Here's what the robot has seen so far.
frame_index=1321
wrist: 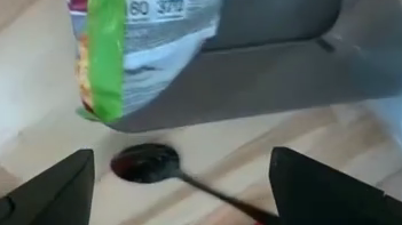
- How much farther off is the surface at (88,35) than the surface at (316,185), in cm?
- 5.6 centimeters.
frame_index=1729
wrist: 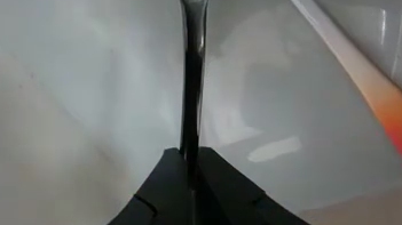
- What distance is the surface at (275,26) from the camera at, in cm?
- 11.9 centimeters.
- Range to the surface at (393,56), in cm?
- 12.7 centimeters.
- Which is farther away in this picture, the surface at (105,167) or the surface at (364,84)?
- The surface at (105,167).
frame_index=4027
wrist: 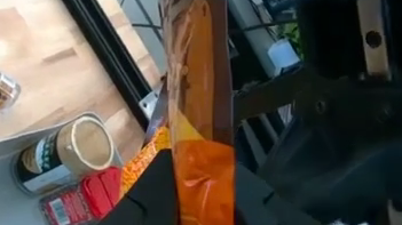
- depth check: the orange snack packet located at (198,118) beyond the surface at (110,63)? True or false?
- False.
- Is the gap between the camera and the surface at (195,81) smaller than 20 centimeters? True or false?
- True.
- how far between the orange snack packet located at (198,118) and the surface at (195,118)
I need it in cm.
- 0.1 centimeters.
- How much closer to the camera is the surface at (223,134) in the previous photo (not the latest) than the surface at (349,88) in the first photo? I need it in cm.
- 9.1 centimeters.
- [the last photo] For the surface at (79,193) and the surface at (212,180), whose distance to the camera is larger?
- The surface at (79,193).
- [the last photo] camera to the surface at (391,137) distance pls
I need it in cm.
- 12.1 centimeters.
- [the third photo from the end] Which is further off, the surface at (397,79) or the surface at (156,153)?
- The surface at (156,153).
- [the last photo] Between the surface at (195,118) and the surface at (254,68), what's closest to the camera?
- The surface at (195,118).
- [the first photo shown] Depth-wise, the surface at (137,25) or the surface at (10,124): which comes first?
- The surface at (137,25).
